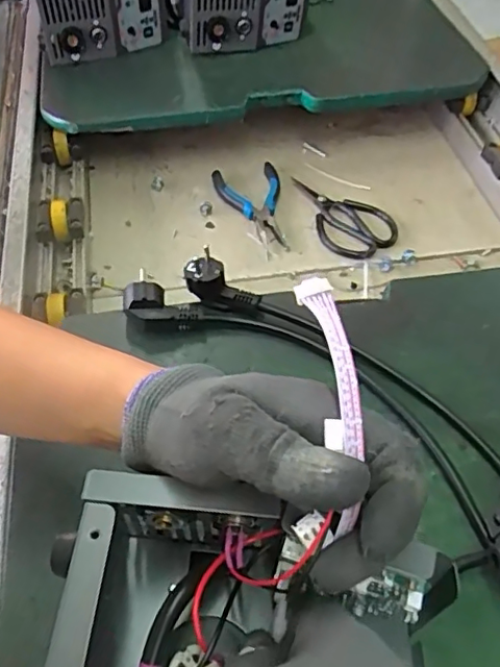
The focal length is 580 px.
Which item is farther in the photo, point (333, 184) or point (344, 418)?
point (333, 184)

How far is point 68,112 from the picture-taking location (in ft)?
2.37

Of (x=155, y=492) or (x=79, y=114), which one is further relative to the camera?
(x=79, y=114)

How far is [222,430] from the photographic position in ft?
0.78

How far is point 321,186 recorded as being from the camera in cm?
79.7

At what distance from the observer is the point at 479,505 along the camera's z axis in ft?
1.40

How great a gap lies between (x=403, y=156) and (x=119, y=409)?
67.0 centimetres

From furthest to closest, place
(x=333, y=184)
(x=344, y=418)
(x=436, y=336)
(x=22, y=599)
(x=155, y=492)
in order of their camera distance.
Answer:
1. (x=333, y=184)
2. (x=436, y=336)
3. (x=22, y=599)
4. (x=155, y=492)
5. (x=344, y=418)

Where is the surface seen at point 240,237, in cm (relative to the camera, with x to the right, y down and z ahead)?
(-1.3, -11.9, 72.3)

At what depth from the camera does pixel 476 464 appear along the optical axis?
45.5 cm

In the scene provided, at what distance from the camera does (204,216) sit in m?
0.74

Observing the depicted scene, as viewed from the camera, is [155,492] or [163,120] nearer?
[155,492]

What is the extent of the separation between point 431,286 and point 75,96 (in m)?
0.52

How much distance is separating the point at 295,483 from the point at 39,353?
0.16 m

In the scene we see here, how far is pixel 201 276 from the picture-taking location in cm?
51.8

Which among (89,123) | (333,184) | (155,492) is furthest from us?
(333,184)

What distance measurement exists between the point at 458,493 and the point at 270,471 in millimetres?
261

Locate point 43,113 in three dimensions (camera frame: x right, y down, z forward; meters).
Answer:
(-0.262, -0.279, 0.729)

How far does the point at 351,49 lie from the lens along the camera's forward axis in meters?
0.85

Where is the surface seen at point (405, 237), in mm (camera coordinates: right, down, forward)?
(192, -120, 742)

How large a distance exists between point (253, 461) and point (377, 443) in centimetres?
5.1

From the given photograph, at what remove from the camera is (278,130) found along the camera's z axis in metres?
0.85

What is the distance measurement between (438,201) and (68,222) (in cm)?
46.9
